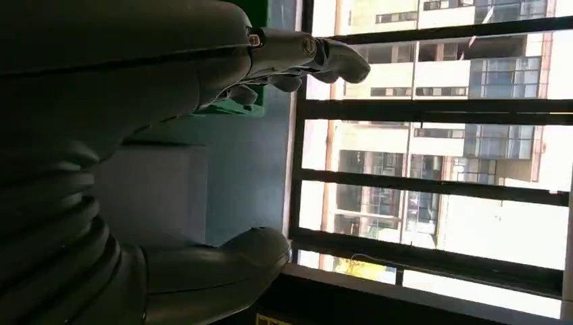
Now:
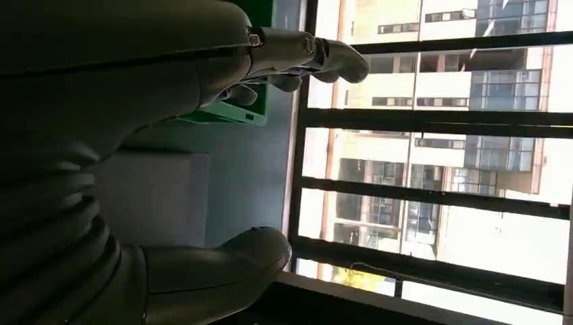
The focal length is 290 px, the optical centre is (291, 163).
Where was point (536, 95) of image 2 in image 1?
[535, 83]
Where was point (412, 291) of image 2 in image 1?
[413, 280]
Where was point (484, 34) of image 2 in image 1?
[483, 21]
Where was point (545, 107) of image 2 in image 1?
[545, 94]
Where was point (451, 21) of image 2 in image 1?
[449, 8]
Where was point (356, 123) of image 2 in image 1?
[355, 114]
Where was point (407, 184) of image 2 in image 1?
[407, 174]
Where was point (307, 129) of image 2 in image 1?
[306, 121]
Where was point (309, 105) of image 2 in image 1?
[307, 96]
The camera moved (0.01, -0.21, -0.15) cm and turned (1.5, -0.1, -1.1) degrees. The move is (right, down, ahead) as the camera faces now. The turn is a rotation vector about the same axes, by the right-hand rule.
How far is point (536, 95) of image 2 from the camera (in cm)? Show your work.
Same point in image 1: (535, 83)
Lens distortion: small
With the camera's turn undone = (535, 83) rotated by (-1.5, 0.1, 1.1) degrees = (536, 96)
Shift in y = 96 − 95 = 1 px, too small to triangulate
Depth ≈ 165.1 cm
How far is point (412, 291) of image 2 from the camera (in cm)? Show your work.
Same point in image 1: (413, 280)
Lens distortion: small
With the camera's turn undone = (413, 280) rotated by (-1.5, 0.1, 1.1) degrees = (413, 291)
Shift in x = 413 − 412 = 1 px, too small to triangulate
Depth ≈ 186.6 cm
